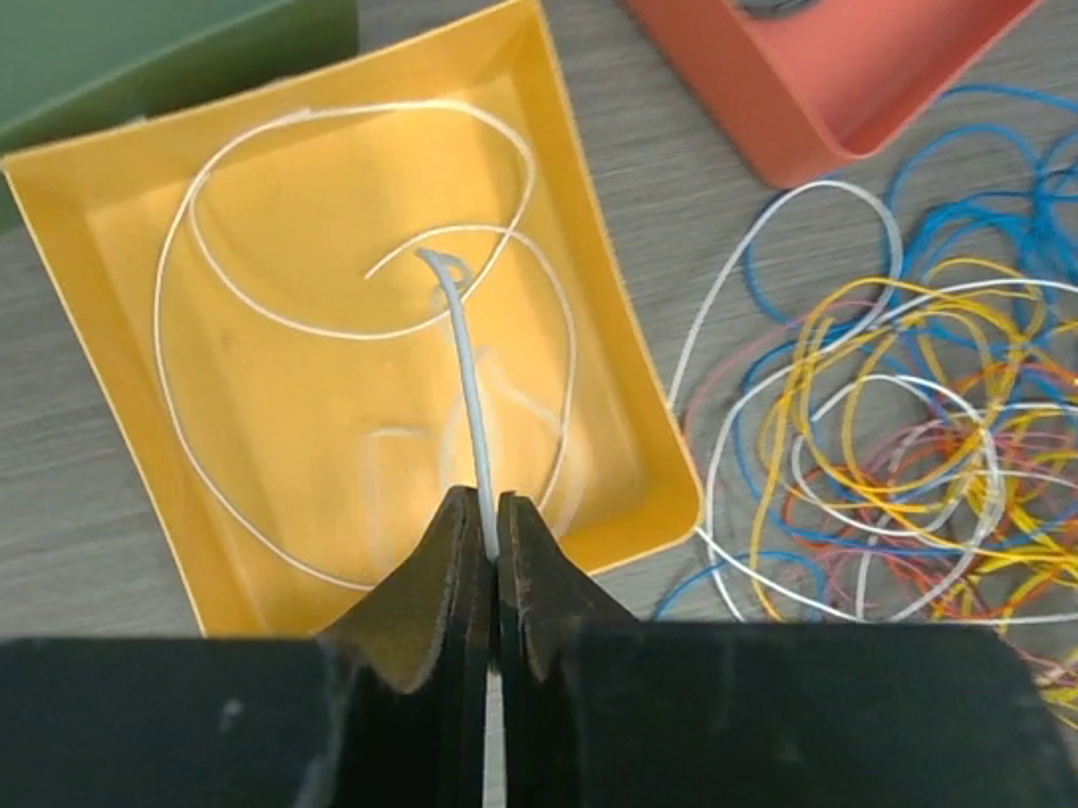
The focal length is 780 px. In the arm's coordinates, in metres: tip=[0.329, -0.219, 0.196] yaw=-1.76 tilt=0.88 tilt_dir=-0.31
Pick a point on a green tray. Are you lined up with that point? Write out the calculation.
Green tray: at (14, 40)
Where the gripper would land, going straight down: (432, 453)
Error right in the image ~ -0.159 m
Error up in the image ~ 0.160 m
Image right, in the arm's axes = (cos(yaw), sin(yaw)) = (cos(-1.76), sin(-1.76)) = (-0.188, -0.982)
Image up, in the arm's axes = (-sin(yaw), cos(yaw)) = (0.982, -0.188)
Move = error right * image right + error up * image up = -0.159 * (-0.188, -0.982) + 0.160 * (0.982, -0.188) = (0.187, 0.126) m
Target = tip + move = (0.329, -0.219) + (0.187, 0.126) = (0.516, -0.093) m
Distance to move = sqrt(0.187**2 + 0.126**2) = 0.225 m
Lined up (within 0.02 m)? 0.225 >= 0.02, so no
